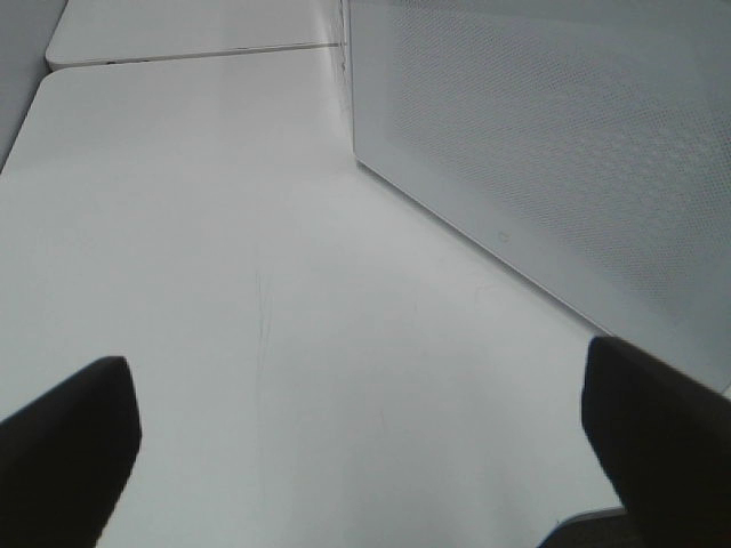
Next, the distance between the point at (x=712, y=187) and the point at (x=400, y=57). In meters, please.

About 0.232 meters, straight-line.

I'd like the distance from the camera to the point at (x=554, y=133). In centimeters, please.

I'd say 33.9 centimeters.

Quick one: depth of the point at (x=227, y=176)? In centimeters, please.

54.5 centimeters.

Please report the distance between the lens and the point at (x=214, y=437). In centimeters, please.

About 36.8 centimeters from the camera.

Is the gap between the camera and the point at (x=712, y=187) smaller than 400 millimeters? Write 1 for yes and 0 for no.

1

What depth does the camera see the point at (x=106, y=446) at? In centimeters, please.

10.7 centimeters, roughly.

